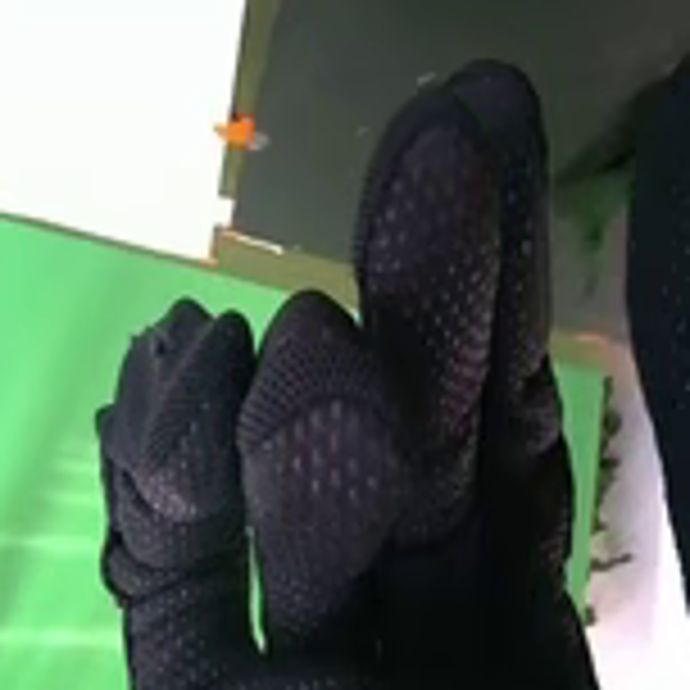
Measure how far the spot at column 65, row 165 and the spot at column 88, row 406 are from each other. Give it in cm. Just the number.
96.6

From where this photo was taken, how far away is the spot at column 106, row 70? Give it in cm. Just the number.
16.2

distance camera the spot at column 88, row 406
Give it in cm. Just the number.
111.7

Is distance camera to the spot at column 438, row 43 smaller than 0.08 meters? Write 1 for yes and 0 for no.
0

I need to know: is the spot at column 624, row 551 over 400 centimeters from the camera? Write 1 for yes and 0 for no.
0

